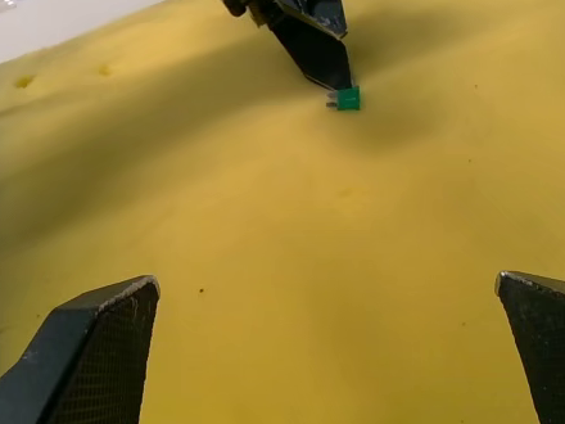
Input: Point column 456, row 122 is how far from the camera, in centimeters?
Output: 26.0
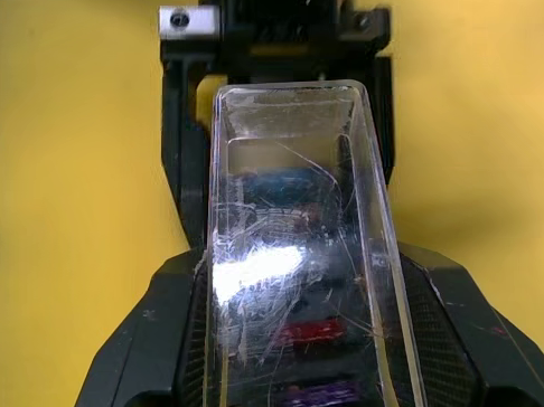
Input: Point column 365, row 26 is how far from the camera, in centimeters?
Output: 14.0
